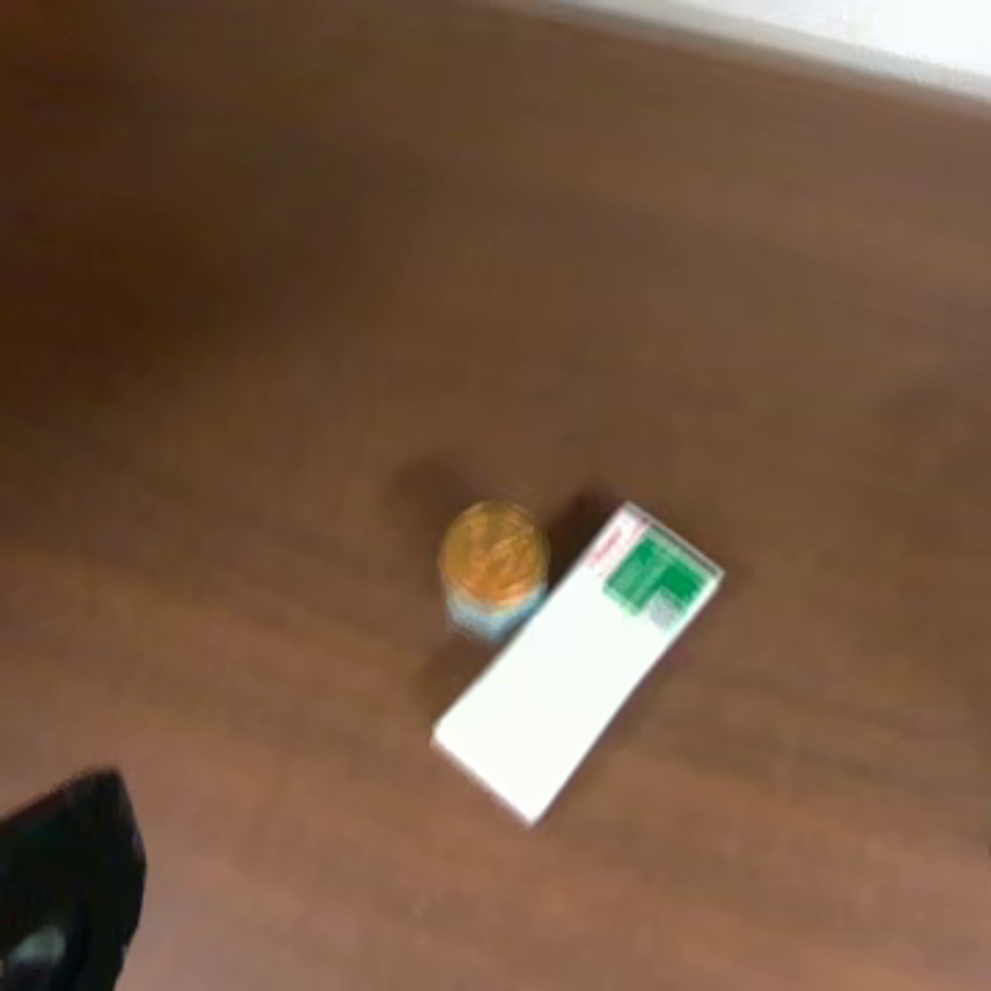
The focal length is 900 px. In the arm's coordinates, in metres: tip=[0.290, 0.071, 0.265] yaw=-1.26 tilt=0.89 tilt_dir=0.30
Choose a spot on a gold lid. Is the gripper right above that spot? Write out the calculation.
Gold lid: pixel (496, 549)
Going straight down, the gripper lands at: (561, 887)
Error right in the picture: about -0.027 m
Error up in the picture: about 0.119 m
Picture right, in the arm's axes = (cos(yaw), sin(yaw)) = (cos(-1.26), sin(-1.26)) = (0.306, -0.952)
Picture up, in the arm's axes = (-sin(yaw), cos(yaw)) = (0.952, 0.306)
Move = error right * picture right + error up * picture up = -0.027 * (0.306, -0.952) + 0.119 * (0.952, 0.306) = (0.105, 0.062) m
Goal = tip + move = (0.290, 0.071) + (0.105, 0.062) = (0.395, 0.133) m
Length of the move = sqrt(0.105^2 + 0.062^2) = 0.122 m
Lined up (within 0.02 m)? 0.122 >= 0.02, so no
